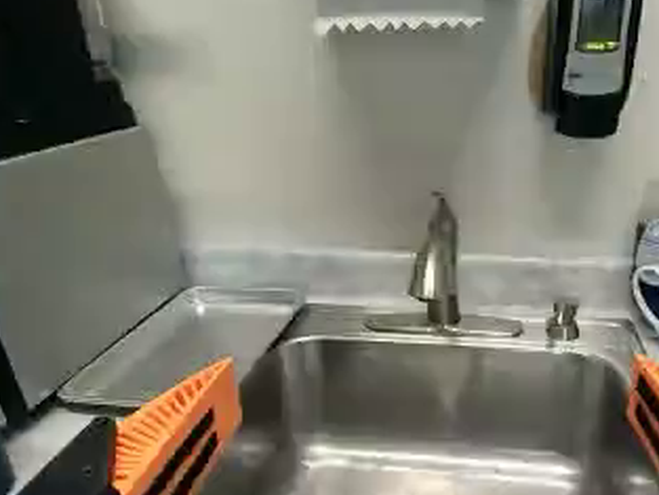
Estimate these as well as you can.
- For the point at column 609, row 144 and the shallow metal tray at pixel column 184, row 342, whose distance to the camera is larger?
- the shallow metal tray at pixel column 184, row 342
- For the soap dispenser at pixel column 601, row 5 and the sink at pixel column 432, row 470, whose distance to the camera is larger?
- the sink
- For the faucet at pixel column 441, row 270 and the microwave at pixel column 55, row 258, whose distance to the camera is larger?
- the microwave
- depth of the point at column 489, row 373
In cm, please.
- about 75.8 cm
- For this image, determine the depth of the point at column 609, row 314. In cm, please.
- about 78.9 cm
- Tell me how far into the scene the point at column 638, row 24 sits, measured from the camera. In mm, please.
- about 596 mm
